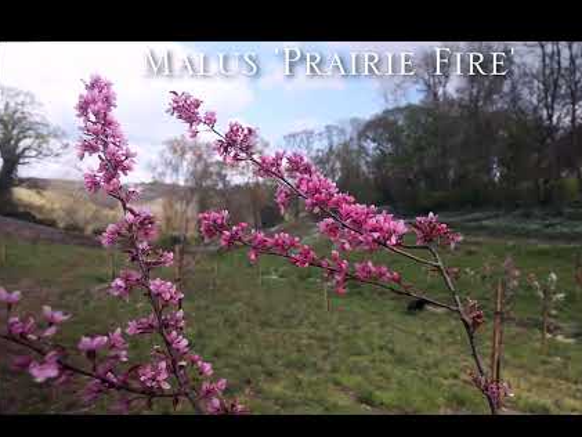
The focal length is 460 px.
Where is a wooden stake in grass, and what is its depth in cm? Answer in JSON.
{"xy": [498, 335], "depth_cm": 443.3}
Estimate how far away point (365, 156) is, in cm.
423.5
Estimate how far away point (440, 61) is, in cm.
406.2
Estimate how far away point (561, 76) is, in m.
4.287
